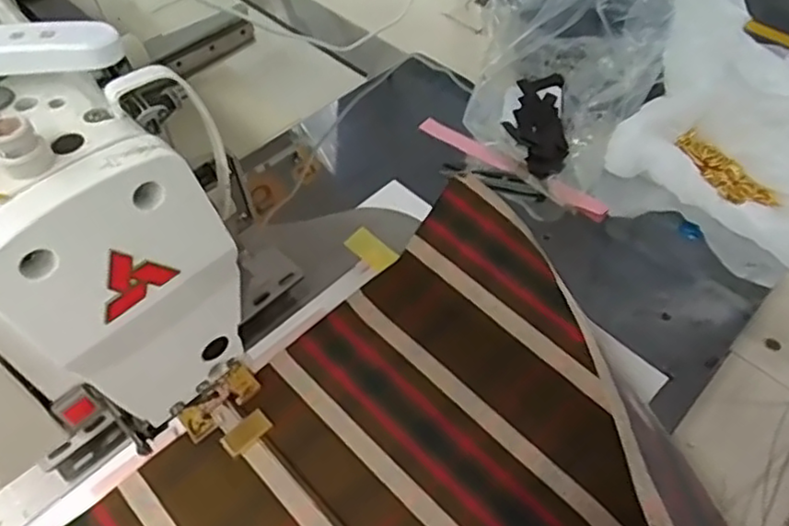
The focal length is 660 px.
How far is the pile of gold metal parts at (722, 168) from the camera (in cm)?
64.9
